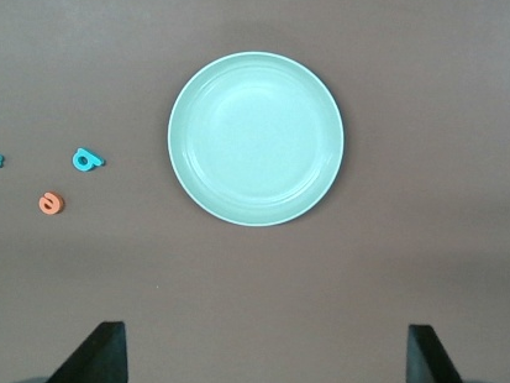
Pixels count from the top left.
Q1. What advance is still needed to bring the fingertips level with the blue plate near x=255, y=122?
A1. 40.4 cm

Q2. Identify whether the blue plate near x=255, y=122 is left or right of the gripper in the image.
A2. Left

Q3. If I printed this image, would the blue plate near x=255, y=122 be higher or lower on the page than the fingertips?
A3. Higher

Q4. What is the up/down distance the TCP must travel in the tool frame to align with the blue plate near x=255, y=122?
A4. Up 5.8 cm

